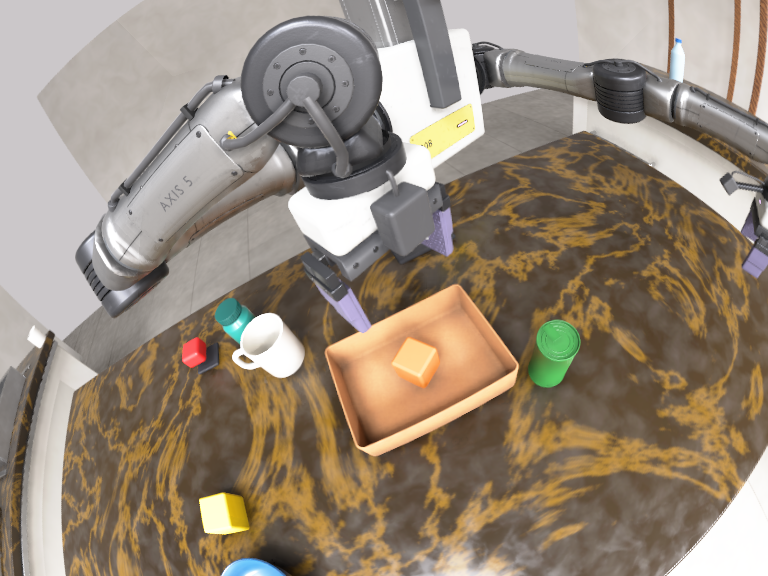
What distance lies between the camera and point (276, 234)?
2.44 metres

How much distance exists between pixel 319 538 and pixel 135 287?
0.40m

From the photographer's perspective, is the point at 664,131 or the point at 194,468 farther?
the point at 664,131

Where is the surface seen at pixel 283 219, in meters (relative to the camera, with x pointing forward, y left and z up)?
(2.561, 0.866, 0.591)

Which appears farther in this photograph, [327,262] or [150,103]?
[150,103]

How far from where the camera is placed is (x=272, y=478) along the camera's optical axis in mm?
404

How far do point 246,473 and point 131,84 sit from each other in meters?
5.59

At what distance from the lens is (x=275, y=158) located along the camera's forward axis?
390 millimetres

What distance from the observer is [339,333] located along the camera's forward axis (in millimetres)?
551

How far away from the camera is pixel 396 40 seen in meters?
0.44

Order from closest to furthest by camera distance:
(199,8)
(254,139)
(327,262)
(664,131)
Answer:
1. (254,139)
2. (327,262)
3. (664,131)
4. (199,8)

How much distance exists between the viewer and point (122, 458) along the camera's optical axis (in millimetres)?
477

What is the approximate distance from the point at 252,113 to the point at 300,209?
0.07 metres

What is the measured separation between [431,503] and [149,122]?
224.85 inches

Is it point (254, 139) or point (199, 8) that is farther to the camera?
point (199, 8)

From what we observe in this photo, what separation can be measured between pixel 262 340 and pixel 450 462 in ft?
1.25

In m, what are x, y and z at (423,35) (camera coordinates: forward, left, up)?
(0.406, -0.067, 0.427)

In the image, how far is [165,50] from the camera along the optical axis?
2.87 meters

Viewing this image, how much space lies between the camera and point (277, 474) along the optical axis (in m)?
0.41

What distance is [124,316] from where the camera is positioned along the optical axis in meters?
2.49

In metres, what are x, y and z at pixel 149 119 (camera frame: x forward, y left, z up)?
(3.454, 3.705, 2.662)

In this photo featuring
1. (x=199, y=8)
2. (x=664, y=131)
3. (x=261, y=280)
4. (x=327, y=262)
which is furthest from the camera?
(x=199, y=8)

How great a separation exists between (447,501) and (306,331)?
0.39 m
